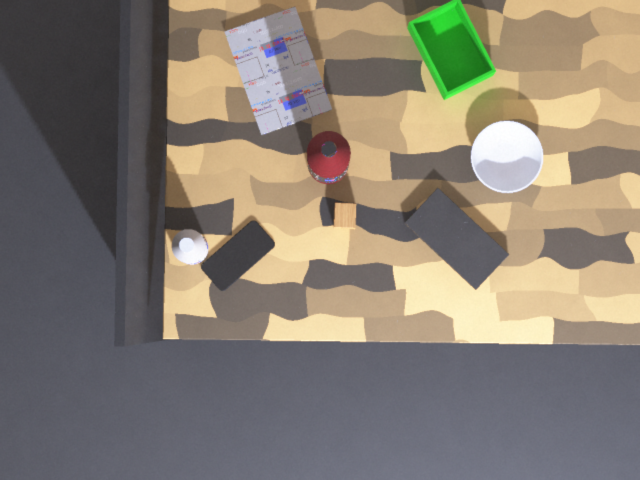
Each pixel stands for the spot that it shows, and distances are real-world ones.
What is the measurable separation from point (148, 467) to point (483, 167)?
3.971ft

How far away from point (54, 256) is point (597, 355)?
4.521 feet

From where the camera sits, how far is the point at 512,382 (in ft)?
13.394

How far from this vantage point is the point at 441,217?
3462 millimetres

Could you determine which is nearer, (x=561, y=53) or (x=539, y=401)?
(x=561, y=53)

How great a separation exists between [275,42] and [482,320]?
2.420 ft

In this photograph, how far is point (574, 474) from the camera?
4.072m

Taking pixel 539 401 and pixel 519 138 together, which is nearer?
pixel 519 138

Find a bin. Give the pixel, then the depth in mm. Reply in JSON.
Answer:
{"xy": [451, 48], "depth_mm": 3502}

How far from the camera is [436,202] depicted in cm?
346.3

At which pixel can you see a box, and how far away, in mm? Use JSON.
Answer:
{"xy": [456, 238], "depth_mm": 3460}

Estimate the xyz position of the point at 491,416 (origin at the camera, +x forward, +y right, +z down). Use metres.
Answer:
(4.078, 0.427, 0.439)

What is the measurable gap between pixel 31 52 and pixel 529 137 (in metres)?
1.362

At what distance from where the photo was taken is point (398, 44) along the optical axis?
3506 mm

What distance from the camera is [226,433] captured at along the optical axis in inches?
160.47

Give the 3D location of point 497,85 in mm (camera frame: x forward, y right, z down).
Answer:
(3502, 379, -330)

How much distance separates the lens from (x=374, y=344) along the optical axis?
160.89 inches

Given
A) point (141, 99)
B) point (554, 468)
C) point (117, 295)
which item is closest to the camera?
point (117, 295)

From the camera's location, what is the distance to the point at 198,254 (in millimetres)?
3375
